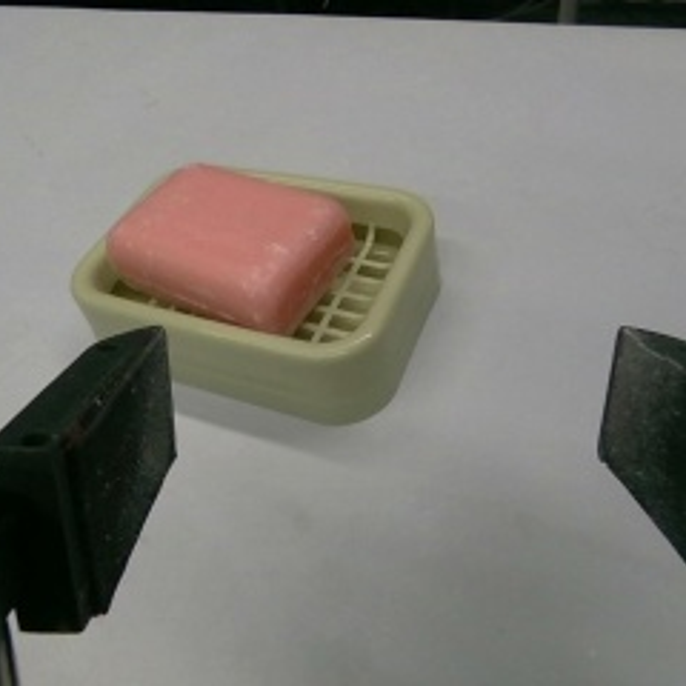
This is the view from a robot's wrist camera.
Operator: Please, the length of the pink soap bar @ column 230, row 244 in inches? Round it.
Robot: 3 inches
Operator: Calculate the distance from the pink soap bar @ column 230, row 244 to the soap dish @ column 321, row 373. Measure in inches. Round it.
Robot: 2 inches
